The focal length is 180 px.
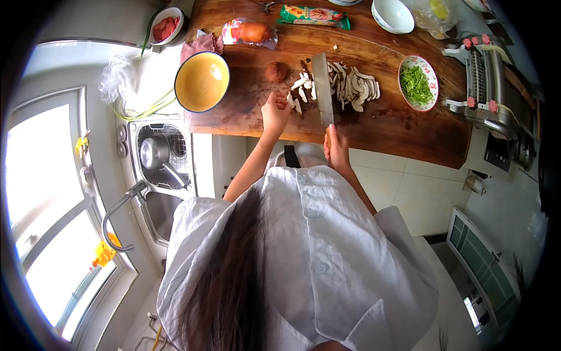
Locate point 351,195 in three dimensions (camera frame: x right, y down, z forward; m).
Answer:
(0.108, 0.036, 0.249)

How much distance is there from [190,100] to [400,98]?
0.64m

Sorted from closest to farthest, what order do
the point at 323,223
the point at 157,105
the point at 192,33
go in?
the point at 323,223 → the point at 192,33 → the point at 157,105

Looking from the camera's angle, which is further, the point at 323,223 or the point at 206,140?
the point at 206,140

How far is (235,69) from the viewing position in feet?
1.48

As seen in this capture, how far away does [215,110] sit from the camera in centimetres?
49.8

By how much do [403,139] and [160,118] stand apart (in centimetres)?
88.0

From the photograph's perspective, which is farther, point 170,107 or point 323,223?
point 170,107

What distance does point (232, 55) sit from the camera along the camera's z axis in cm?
43.5

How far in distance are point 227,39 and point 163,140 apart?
1.676ft

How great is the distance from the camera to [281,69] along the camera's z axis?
42.7cm

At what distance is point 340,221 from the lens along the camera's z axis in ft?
0.70

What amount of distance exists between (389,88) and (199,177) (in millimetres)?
740

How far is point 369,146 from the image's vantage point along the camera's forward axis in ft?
1.65

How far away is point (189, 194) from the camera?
67.4cm

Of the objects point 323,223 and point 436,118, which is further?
point 436,118

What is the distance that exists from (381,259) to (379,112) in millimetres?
456

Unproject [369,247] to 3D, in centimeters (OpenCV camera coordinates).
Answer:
(10.6, 8.8, 17.9)

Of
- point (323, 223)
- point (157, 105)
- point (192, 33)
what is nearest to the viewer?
point (323, 223)

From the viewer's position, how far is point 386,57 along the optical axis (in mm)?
397

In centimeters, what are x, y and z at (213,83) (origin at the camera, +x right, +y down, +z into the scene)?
(-19.1, -25.5, 45.1)

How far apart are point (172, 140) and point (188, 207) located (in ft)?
1.90

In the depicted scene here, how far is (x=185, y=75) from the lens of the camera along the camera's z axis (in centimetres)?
40.5
